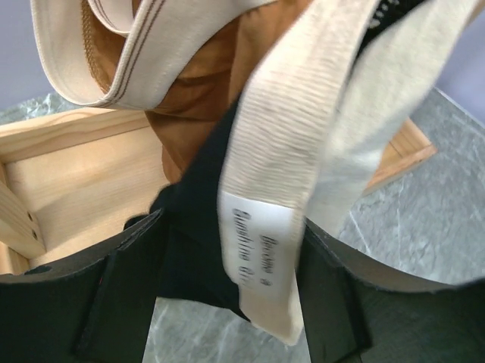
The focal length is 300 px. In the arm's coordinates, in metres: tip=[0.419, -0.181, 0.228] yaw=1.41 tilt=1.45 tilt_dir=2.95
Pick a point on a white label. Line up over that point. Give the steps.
White label: pixel (260, 249)
Where the gripper would land: (229, 218)
Gap right in the picture ≈ 0.012 m
Gap up in the picture ≈ -0.019 m
Picture right, in the arm's axes = (cos(yaw), sin(yaw)) = (cos(1.41), sin(1.41)) = (0.160, 0.987)
Picture up, in the arm's axes = (-sin(yaw), cos(yaw)) = (-0.987, 0.160)
Move = gap right × picture right + gap up × picture up = 0.012 × (0.160, 0.987) + (-0.019) × (-0.987, 0.160) = (0.021, 0.009) m
Goal = tip + move = (0.419, -0.181) + (0.021, 0.009) = (0.440, -0.172) m
Distance to move = √(0.021² + 0.009²) = 0.023 m
Already lined up (within 0.02 m)? 0.023 ≥ 0.02, so no
